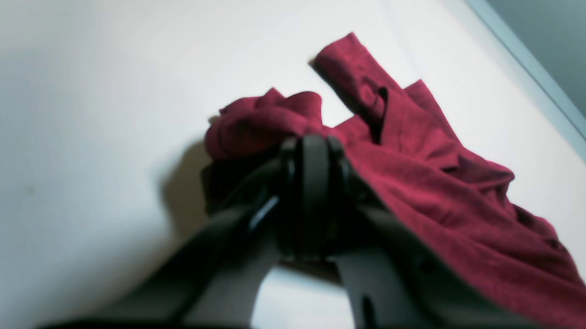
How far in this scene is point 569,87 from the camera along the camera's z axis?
1.512 ft

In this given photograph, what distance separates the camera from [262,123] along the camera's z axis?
131 mm

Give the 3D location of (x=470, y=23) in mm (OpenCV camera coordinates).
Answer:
(244, -194, 393)

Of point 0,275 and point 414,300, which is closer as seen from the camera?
point 414,300

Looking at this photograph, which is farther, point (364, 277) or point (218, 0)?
point (218, 0)

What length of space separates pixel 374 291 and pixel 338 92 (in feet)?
0.599

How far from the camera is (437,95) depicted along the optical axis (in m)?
0.290

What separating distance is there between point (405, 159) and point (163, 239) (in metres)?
0.169

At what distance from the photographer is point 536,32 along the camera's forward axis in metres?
0.436

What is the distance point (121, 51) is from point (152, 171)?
73 mm

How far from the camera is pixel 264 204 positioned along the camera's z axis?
83mm

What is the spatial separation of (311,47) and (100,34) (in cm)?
14.1

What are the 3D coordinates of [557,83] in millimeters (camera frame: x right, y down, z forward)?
(442, -136, 465)

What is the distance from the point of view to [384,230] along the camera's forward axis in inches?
2.75

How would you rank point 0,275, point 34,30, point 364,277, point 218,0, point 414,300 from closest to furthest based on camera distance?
point 414,300
point 364,277
point 0,275
point 34,30
point 218,0

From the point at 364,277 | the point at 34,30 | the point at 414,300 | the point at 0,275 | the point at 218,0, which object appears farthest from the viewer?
the point at 218,0

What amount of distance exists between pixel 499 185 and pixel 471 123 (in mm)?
82

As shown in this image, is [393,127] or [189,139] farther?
[393,127]

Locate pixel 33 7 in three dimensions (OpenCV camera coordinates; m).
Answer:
(-0.133, -0.081, 0.154)

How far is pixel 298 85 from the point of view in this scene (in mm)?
214

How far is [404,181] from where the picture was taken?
214mm

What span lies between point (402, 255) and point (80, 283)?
0.130 m

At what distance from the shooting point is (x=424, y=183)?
0.217m
